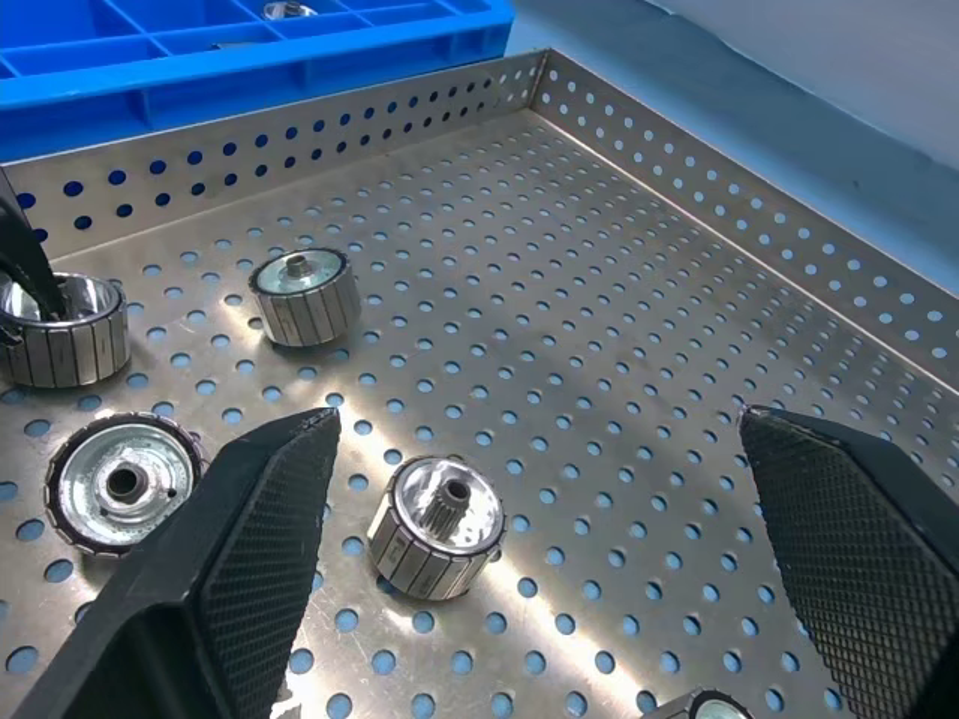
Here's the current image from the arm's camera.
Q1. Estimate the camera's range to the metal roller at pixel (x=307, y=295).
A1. About 22.4 cm

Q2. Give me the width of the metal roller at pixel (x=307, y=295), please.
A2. About 3.7 cm

